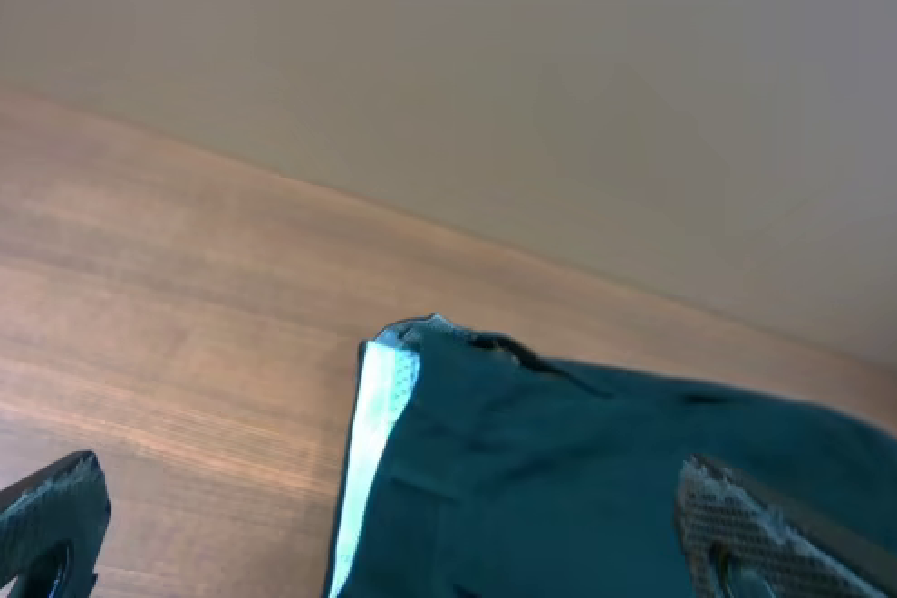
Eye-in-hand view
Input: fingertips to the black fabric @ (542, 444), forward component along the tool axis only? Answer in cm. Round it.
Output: about 20 centimeters
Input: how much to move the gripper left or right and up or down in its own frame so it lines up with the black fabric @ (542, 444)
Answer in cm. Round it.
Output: right by 9 centimeters / down by 18 centimeters
